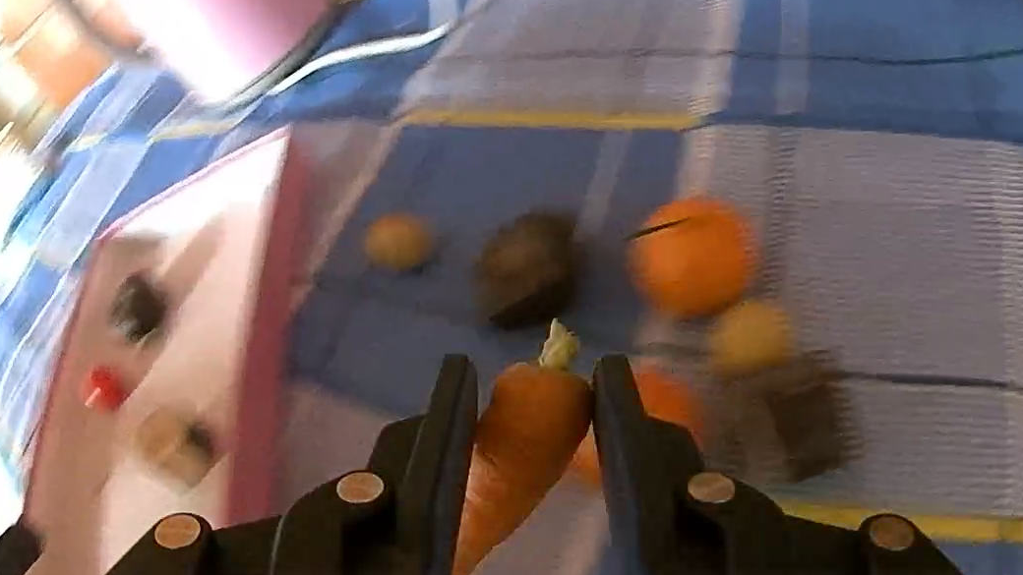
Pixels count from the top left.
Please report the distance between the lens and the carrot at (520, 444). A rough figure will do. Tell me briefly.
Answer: From the viewpoint of this photo, the carrot at (520, 444) is 11 cm away.
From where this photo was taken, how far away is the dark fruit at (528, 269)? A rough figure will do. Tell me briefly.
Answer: From the viewpoint of this photo, the dark fruit at (528, 269) is 21 cm away.
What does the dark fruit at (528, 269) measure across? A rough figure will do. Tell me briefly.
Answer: From the image, the width of the dark fruit at (528, 269) is estimated at 4 cm.
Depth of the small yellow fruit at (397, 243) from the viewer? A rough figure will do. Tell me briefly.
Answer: The range from the camera to the small yellow fruit at (397, 243) is 25 cm.
